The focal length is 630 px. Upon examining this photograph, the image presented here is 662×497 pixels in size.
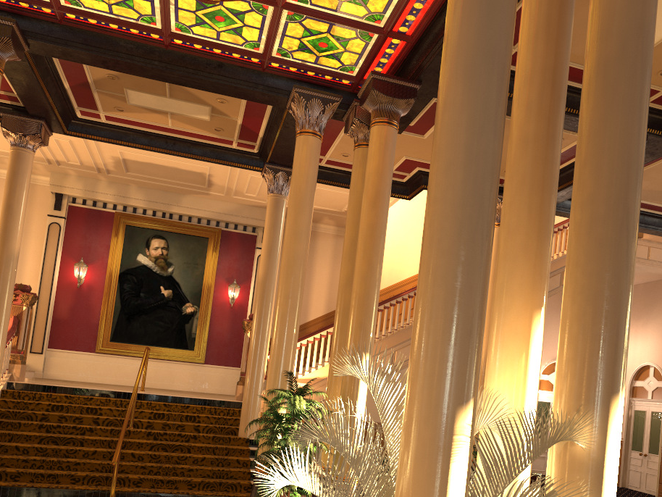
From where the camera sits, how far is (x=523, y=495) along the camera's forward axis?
3.03 metres

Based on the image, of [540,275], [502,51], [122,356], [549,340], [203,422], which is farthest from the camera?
[549,340]

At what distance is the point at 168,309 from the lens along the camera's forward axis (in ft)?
52.2

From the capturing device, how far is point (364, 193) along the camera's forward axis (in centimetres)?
816

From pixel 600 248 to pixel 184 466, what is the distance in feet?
27.9

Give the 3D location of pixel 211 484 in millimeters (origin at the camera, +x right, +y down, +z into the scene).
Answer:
(-1841, 3676, 9586)

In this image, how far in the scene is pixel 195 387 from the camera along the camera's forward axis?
15.7 meters

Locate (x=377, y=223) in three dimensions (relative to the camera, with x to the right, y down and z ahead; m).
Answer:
(0.58, -0.30, 7.99)

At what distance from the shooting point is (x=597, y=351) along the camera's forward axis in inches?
119

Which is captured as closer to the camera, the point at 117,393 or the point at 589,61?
the point at 589,61

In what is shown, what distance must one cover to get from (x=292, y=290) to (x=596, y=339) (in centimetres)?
571

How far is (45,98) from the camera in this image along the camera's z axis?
10349 mm

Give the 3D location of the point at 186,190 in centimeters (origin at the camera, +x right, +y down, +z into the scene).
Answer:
(-345, -134, 1577)

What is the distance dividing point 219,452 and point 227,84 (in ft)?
19.1

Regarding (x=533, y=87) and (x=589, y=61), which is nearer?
(x=589, y=61)

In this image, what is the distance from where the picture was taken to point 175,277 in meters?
16.1

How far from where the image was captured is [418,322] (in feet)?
9.77

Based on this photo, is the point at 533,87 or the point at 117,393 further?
the point at 117,393

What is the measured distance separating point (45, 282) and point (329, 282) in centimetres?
690

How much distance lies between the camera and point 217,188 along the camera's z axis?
15294mm

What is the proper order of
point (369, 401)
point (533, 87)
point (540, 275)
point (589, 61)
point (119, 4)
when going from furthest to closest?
point (369, 401) → point (119, 4) → point (533, 87) → point (540, 275) → point (589, 61)

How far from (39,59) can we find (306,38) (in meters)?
3.93

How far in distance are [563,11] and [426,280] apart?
2.38m
